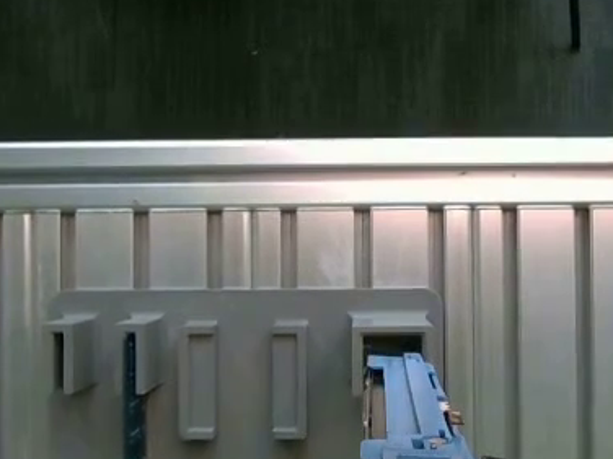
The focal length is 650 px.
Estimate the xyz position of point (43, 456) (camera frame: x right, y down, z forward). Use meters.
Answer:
(-0.139, 0.121, 0.357)

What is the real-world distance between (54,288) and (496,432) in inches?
9.80

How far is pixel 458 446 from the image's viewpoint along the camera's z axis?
0.506 feet

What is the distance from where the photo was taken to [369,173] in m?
0.350

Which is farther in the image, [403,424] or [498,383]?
[498,383]

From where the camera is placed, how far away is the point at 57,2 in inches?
48.54

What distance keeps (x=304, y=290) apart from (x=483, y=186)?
112mm

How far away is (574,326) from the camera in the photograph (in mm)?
338

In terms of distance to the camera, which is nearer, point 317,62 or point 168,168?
point 168,168

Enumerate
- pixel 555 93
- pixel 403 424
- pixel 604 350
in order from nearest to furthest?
pixel 403 424
pixel 604 350
pixel 555 93

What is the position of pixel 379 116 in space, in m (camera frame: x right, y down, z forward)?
(0.134, -0.207, 1.178)

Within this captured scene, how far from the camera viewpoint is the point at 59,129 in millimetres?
1226

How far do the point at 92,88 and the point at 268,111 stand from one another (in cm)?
32.5

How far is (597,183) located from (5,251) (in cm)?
32.2

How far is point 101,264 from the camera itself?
1.174 feet

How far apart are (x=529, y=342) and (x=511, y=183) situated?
87mm

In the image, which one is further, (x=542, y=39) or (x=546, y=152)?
(x=542, y=39)

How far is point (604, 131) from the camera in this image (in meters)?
1.147

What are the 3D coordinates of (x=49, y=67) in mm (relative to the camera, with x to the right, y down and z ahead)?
(-467, -298, 1232)

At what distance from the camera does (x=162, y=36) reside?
1.215 meters

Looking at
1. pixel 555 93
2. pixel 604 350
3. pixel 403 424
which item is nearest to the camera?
pixel 403 424

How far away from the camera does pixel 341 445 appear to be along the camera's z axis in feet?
1.106

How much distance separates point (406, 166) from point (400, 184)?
0.010 metres
